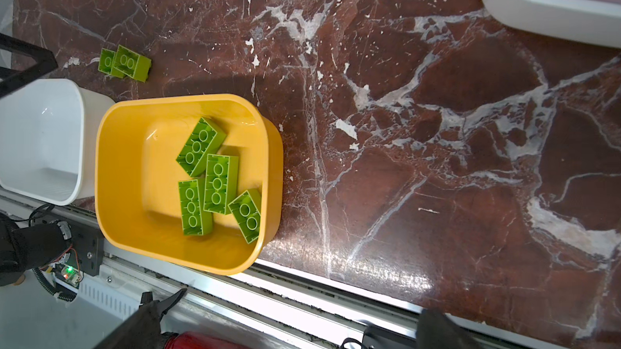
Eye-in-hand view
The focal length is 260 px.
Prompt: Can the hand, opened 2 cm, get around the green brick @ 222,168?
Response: No.

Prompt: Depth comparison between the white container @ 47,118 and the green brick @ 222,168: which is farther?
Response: white container

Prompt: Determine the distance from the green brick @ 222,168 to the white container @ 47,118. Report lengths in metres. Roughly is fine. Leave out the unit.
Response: 0.41

